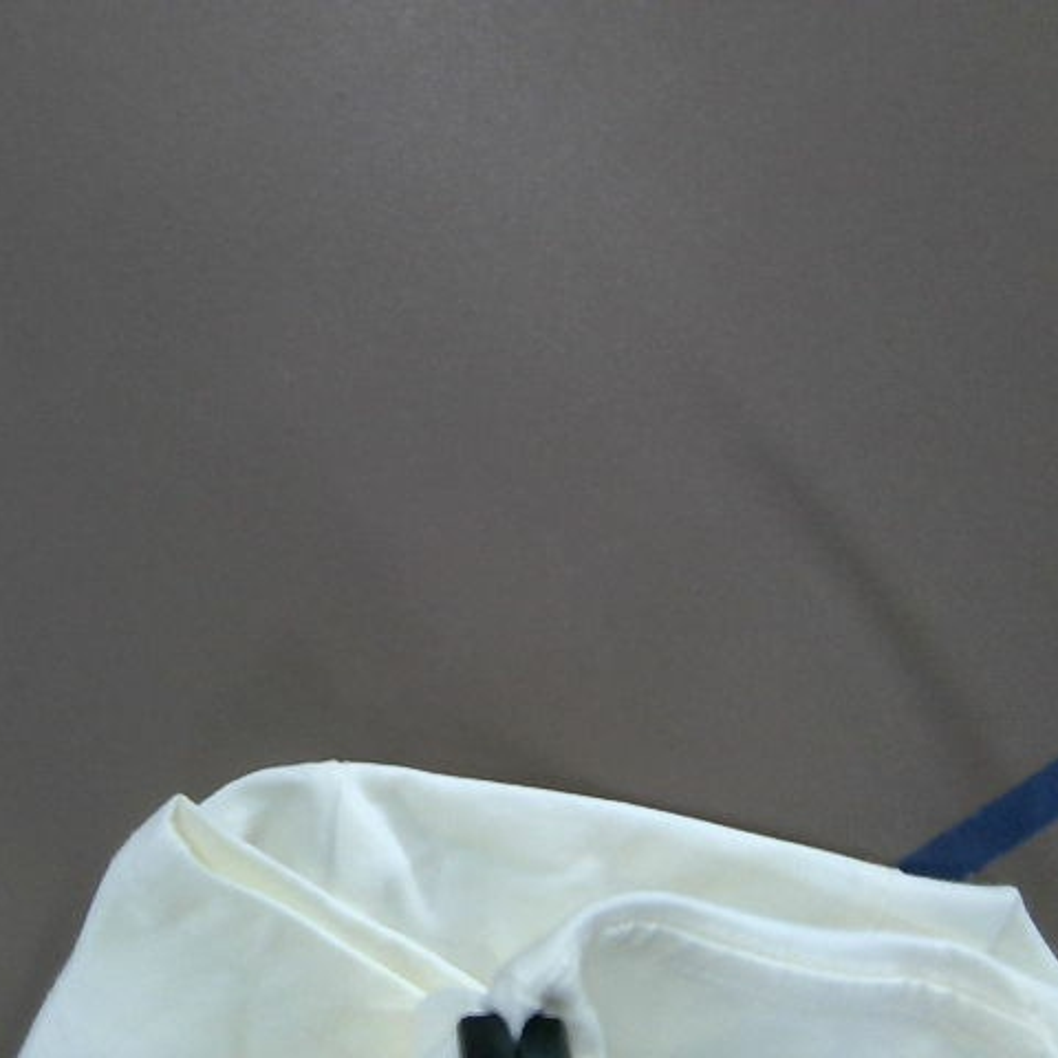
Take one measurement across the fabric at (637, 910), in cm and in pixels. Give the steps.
Real size ≈ 18.6 cm
Edges: (91, 910), (1023, 910)
Apparent size = 1023 − 91 = 932 px
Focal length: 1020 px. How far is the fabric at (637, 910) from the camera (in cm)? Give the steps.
Depth = focal length × real size / apparent size = 1020 × 18.6 / 932 = 20.4 cm
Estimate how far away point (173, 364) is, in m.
0.229
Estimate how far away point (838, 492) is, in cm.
20.9
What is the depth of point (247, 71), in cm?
22.7
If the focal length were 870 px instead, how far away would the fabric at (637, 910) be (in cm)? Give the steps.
Depth = focal length × real size / apparent size = 870 × 18.6 / 932 = 17.4 cm
